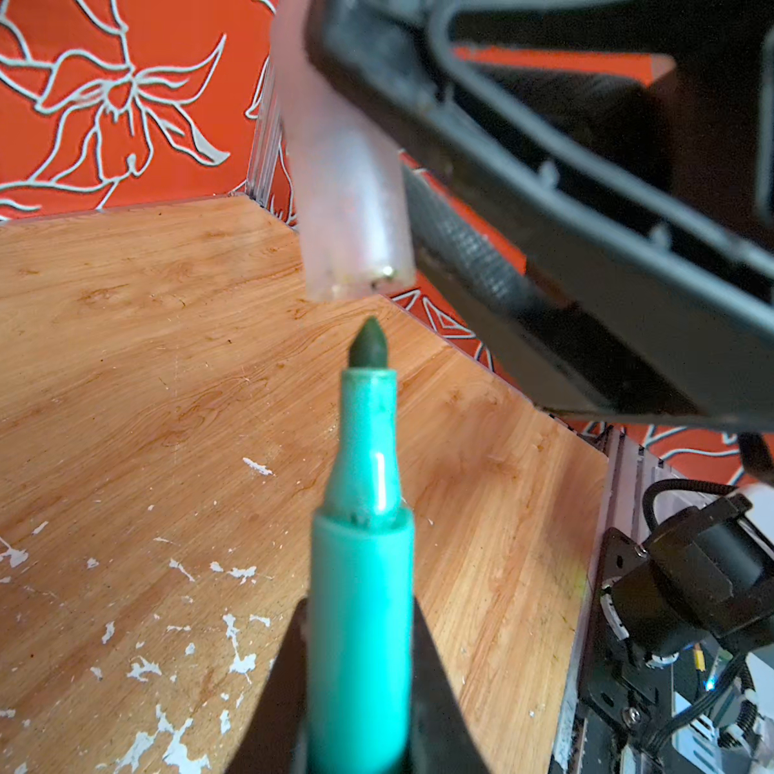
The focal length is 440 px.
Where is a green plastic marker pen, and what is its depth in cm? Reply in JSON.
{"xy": [364, 734], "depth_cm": 5.7}
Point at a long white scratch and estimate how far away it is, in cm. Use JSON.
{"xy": [11, 555], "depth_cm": 27.7}
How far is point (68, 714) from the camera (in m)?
0.234
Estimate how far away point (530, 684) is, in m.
0.331
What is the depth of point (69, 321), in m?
0.431
